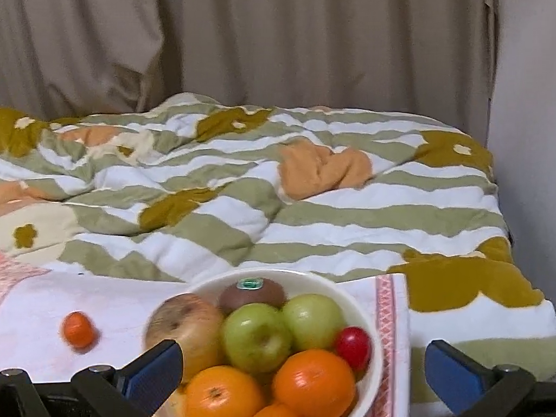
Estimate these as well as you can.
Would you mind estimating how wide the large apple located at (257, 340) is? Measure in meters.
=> 0.049 meters.
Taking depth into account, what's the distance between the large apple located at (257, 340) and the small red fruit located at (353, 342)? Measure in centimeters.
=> 7.5 centimeters.
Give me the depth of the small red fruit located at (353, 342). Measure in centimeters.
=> 30.2 centimeters.
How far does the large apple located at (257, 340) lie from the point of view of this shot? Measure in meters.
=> 0.280 meters.
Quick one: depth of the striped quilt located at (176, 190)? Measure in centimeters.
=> 91.7 centimeters.
